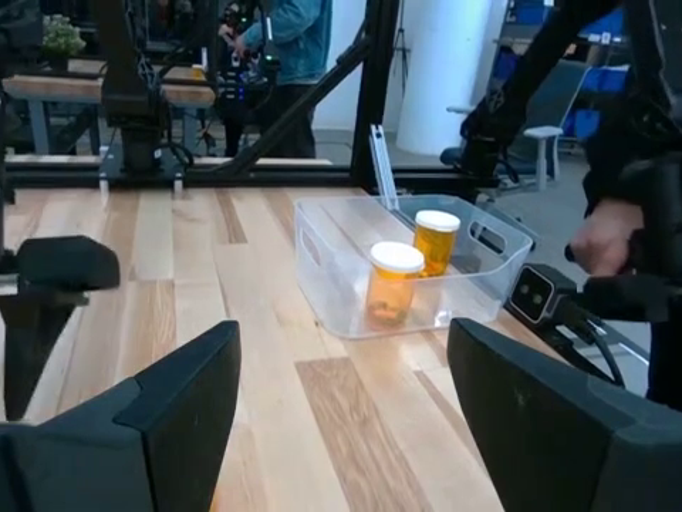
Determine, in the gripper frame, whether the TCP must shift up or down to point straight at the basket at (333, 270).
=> Down.
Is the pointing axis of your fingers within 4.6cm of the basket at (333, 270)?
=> No.
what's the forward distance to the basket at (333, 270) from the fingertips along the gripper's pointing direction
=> 26.9cm.
